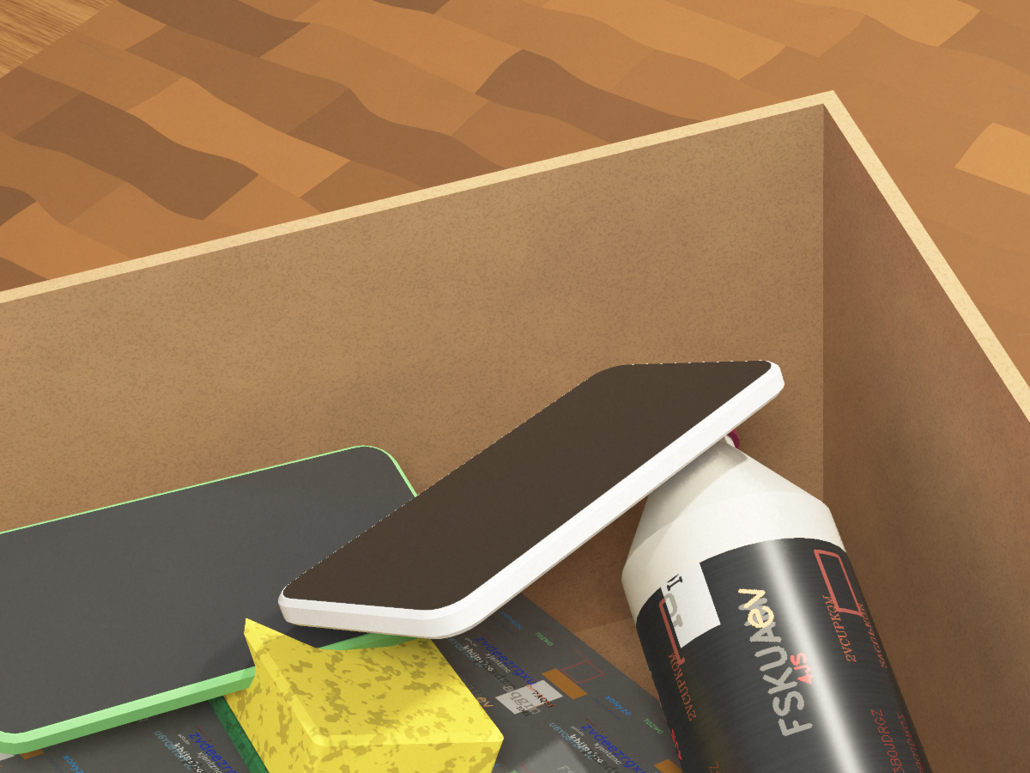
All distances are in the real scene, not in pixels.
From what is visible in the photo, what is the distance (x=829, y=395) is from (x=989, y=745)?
0.140 meters

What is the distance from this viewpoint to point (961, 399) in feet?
1.993

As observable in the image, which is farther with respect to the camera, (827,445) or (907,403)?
(827,445)

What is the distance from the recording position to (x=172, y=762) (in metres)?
0.615

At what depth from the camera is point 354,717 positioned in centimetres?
58.0

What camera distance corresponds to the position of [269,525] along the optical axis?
2.088ft

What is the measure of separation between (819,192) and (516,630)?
17.3cm

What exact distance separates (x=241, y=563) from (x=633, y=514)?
0.190 metres

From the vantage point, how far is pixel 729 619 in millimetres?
596

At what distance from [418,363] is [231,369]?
6.1cm

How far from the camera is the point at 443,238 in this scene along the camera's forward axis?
2.174 ft

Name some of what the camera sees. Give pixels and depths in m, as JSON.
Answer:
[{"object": "bottle", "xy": [760, 629], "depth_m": 0.592}]

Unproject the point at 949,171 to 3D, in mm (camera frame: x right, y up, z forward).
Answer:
(200, 99, 983)

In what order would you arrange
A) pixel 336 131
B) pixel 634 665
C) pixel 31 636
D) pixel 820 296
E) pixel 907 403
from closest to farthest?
pixel 31 636, pixel 907 403, pixel 820 296, pixel 634 665, pixel 336 131

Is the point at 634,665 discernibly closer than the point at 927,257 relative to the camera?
No

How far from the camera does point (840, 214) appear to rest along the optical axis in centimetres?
67.8

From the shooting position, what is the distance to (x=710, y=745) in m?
0.588

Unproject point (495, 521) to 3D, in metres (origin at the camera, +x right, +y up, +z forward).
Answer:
(-0.005, -0.037, 0.581)
